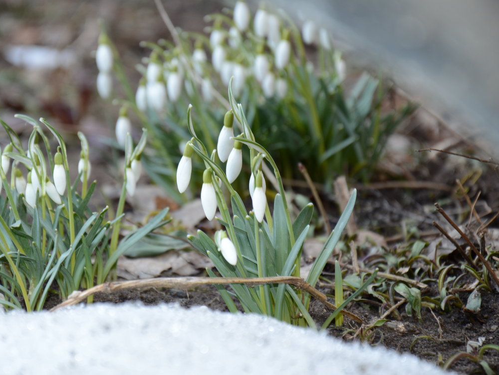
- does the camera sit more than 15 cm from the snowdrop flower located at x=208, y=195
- Yes.
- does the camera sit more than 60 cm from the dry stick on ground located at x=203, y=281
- No.
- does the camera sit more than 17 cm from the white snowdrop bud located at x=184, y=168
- Yes.
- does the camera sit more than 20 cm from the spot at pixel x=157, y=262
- Yes.
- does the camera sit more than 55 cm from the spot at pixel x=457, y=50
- No.
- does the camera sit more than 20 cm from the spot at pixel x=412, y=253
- Yes.
